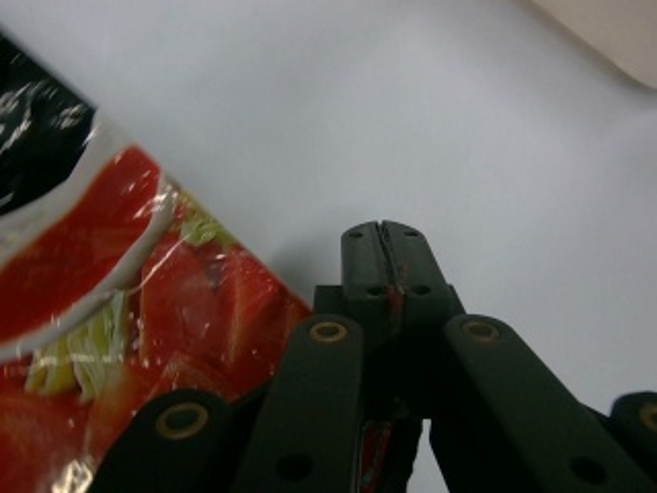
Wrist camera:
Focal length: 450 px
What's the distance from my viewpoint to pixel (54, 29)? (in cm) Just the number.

13.0

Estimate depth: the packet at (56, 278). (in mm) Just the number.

81

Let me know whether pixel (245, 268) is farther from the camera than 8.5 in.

No

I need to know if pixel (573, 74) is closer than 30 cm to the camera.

Yes

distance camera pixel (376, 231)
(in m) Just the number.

0.101

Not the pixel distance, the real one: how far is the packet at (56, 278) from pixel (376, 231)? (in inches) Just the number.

2.5

